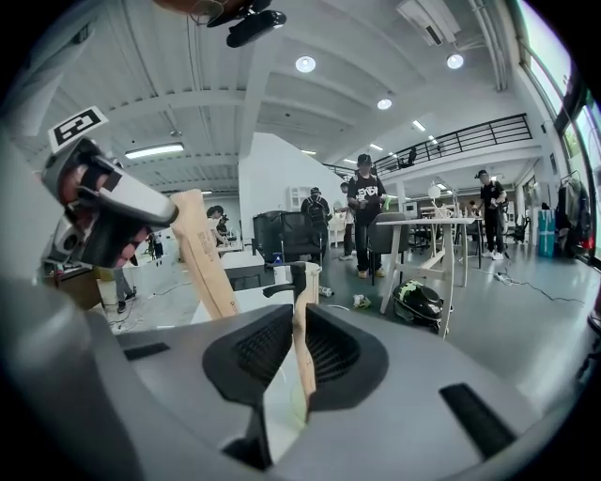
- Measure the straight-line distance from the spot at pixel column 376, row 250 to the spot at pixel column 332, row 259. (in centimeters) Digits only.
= 148.5
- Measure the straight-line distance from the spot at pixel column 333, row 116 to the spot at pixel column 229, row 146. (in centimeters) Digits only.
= 495.8
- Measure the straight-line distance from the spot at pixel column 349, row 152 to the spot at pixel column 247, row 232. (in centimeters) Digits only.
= 650.8
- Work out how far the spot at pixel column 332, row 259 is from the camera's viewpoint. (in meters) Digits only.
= 2.774
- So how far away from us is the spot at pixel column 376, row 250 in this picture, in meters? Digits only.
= 1.327
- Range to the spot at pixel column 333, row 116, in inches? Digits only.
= 193.5
